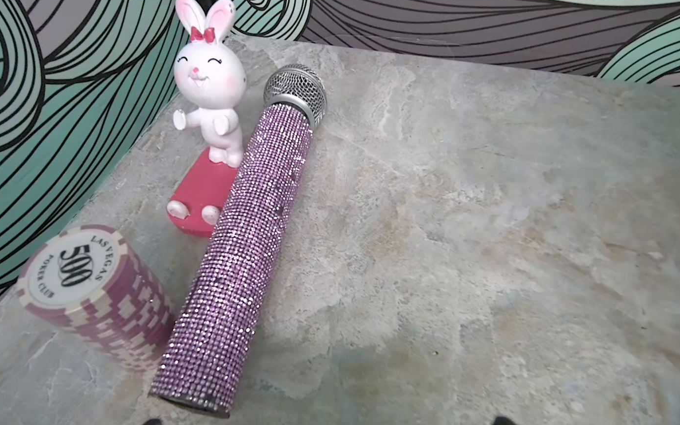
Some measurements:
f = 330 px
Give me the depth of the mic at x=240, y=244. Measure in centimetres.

17.7 cm

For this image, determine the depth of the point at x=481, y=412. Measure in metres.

0.157 m

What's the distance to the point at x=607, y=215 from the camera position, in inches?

9.5 in

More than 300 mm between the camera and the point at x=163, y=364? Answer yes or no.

no

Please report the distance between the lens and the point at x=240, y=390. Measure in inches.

6.3 in

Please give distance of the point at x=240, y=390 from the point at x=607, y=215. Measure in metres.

0.265 m

